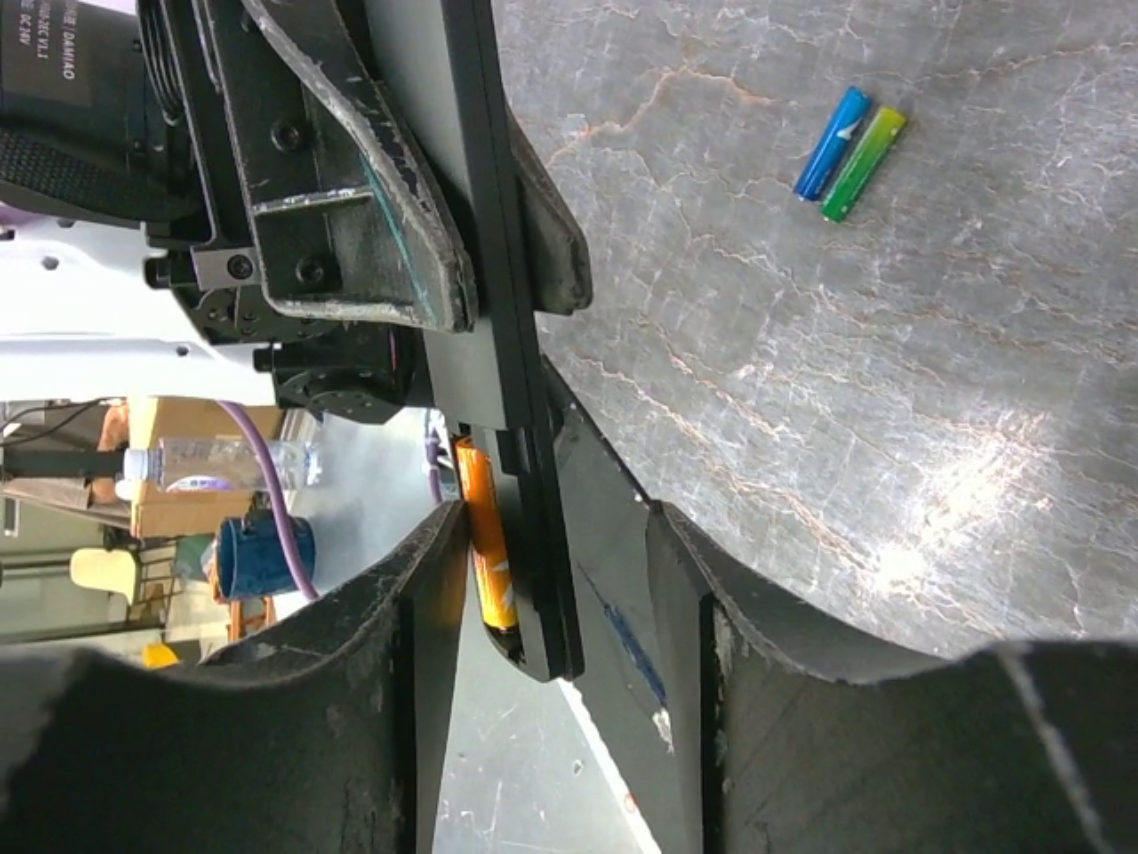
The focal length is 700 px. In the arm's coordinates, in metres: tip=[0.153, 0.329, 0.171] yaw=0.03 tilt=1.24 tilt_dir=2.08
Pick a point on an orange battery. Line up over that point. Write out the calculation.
Orange battery: at (475, 472)
Going straight down, the gripper lands at: (555, 513)
Offset right in the picture ≈ -0.002 m
Offset up in the picture ≈ 0.009 m
Picture right, in the arm's axes = (cos(yaw), sin(yaw)) = (cos(0.03), sin(0.03)) = (1.000, 0.030)
Picture up, in the arm's axes = (-sin(yaw), cos(yaw)) = (-0.030, 1.000)
Move = offset right × picture right + offset up × picture up = -0.002 × (1.000, 0.030) + 0.009 × (-0.030, 1.000) = (-0.002, 0.009) m
New position = tip + move = (0.153, 0.329) + (-0.002, 0.009) = (0.151, 0.338) m
Length of the move = √((-0.002)² + 0.009²) = 0.009 m
Lined up already (within 0.02 m)? 0.009 < 0.02, so yes
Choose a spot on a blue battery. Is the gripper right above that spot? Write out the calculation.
Blue battery: at (850, 111)
Going straight down, the gripper lands at: (555, 513)
Offset right in the picture ≈ -0.008 m (measured parallel to the ground, though from here the point appears right of the landing spot)
Offset up in the picture ≈ 0.151 m
Picture right, in the arm's axes = (cos(yaw), sin(yaw)) = (cos(0.03), sin(0.03)) = (1.000, 0.030)
Picture up, in the arm's axes = (-sin(yaw), cos(yaw)) = (-0.030, 1.000)
Move = offset right × picture right + offset up × picture up = -0.008 × (1.000, 0.030) + 0.151 × (-0.030, 1.000) = (-0.013, 0.151) m
New position = tip + move = (0.153, 0.329) + (-0.013, 0.151) = (0.140, 0.480) m
Length of the move = √((-0.013)² + 0.151²) = 0.152 m
Lined up (within 0.02 m)? 0.152 ≥ 0.02, so no
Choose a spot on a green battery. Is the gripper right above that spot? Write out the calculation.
Green battery: at (875, 143)
Going straight down, the gripper lands at: (555, 513)
Offset right in the picture ≈ 0.000 m
Offset up in the picture ≈ 0.135 m
Picture right, in the arm's axes = (cos(yaw), sin(yaw)) = (cos(0.03), sin(0.03)) = (1.000, 0.030)
Picture up, in the arm's axes = (-sin(yaw), cos(yaw)) = (-0.030, 1.000)
Move = offset right × picture right + offset up × picture up = 0.000 × (1.000, 0.030) + 0.135 × (-0.030, 1.000) = (-0.004, 0.135) m
New position = tip + move = (0.153, 0.329) + (-0.004, 0.135) = (0.149, 0.464) m
Length of the move = √((-0.004)² + 0.135²) = 0.135 m
Lined up (within 0.02 m)? 0.135 ≥ 0.02, so no
